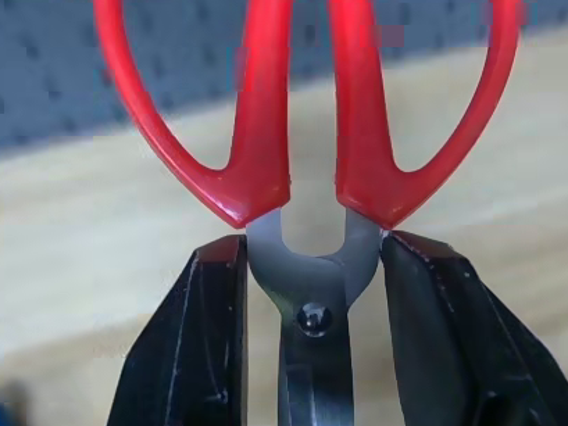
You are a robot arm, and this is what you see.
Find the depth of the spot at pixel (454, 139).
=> ~10.7 centimeters
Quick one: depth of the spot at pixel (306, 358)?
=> ~9.6 centimeters
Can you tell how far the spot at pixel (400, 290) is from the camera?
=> ~9.5 centimeters
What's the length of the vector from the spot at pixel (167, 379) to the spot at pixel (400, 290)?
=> ~4.4 centimeters
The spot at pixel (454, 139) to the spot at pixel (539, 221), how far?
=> ~17.5 centimeters
